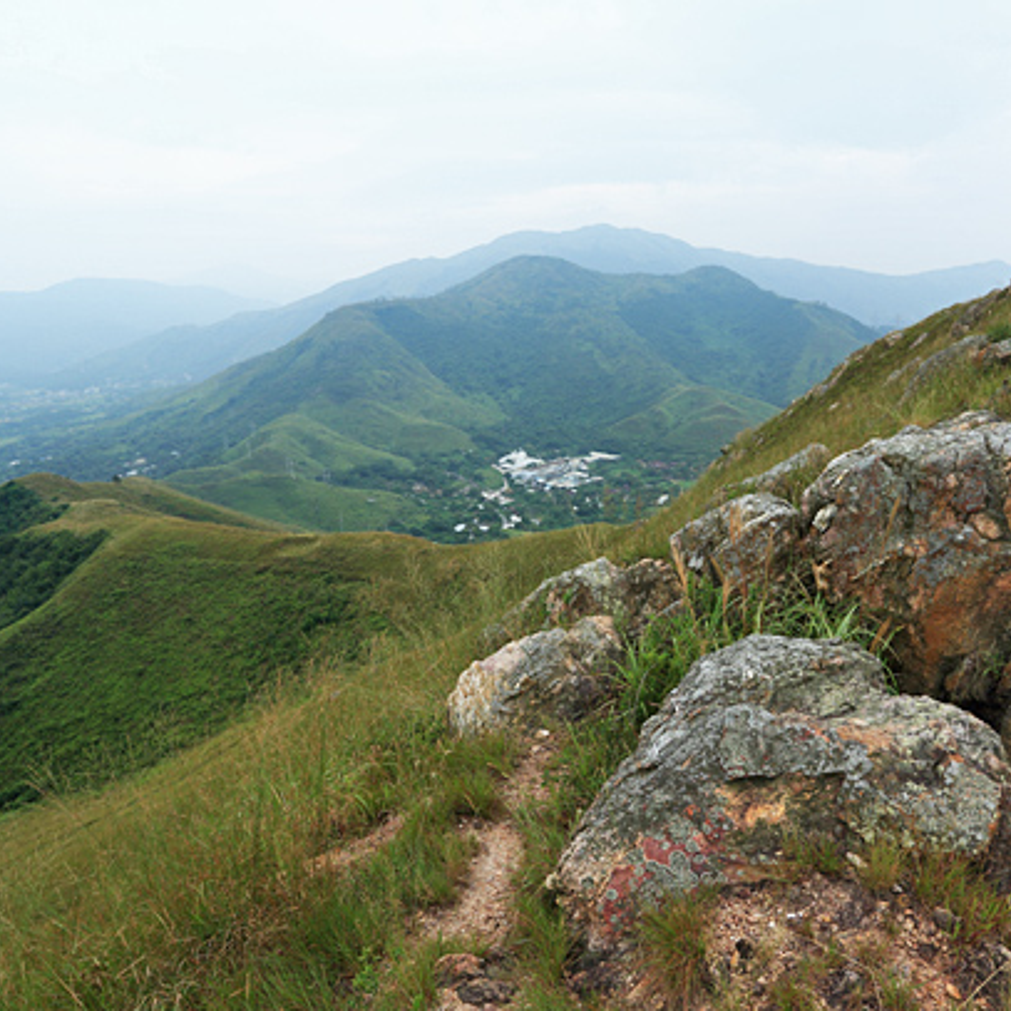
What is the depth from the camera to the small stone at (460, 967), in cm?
310.5
